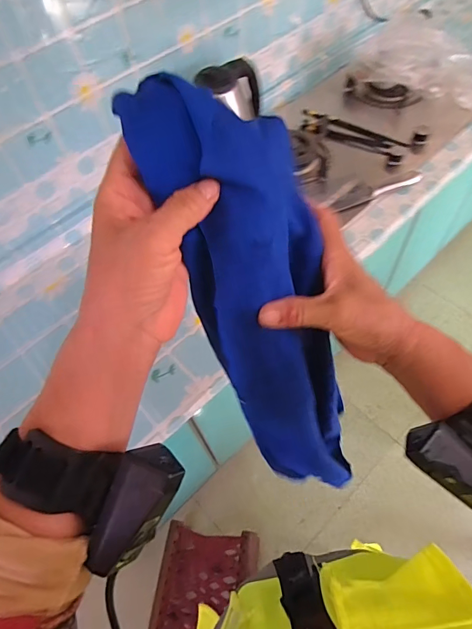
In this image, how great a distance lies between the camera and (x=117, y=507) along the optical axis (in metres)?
0.218

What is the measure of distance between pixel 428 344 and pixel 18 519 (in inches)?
11.18

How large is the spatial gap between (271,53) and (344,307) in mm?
981

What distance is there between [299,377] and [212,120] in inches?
8.63

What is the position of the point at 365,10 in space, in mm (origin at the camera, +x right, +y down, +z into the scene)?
(382, -896, 1181)

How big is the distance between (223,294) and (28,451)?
5.97 inches

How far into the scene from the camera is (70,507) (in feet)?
0.719

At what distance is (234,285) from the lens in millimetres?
283

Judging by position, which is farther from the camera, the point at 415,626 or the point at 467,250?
the point at 467,250

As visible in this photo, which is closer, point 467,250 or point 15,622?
point 15,622

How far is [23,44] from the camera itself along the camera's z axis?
647 millimetres

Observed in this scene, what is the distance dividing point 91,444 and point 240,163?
0.610ft

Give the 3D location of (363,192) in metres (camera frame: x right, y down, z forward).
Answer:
(0.284, -0.272, 0.895)

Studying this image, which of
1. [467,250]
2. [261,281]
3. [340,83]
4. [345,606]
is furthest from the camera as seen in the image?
[467,250]

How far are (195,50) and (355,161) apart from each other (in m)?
0.451

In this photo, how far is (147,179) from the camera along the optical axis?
0.787 feet

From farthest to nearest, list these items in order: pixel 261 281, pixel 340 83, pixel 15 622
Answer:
1. pixel 340 83
2. pixel 261 281
3. pixel 15 622

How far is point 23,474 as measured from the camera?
8.24 inches

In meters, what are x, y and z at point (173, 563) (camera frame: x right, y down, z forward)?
(-0.166, 0.656, 1.057)

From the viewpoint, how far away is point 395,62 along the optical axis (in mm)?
1035

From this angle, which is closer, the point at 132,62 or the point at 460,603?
the point at 460,603

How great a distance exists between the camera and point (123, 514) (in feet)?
0.711

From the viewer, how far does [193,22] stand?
32.79 inches
